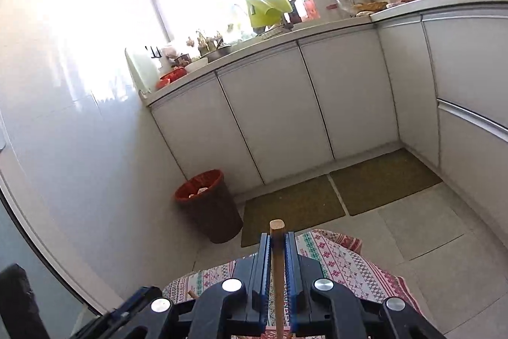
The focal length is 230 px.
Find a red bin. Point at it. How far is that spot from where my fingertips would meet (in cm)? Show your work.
Where the fingertips would meet: pixel (280, 247), depth: about 12.9 cm
Red bin: pixel (212, 211), depth: about 99.5 cm
Ahead = object depth - fingertip depth = 99.5 - 12.9 = 86.6 cm
Right of the fingertips: about -29.5 cm
Down from the fingertips: about 8.4 cm
Straight-line distance = sqrt(ahead^2 + right^2 + down^2) = sqrt(86.6^2 + (-29.5)^2 + 8.4^2) = 91.9 cm
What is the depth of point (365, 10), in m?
0.935
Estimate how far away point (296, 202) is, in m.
1.160
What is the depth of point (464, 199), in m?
0.712
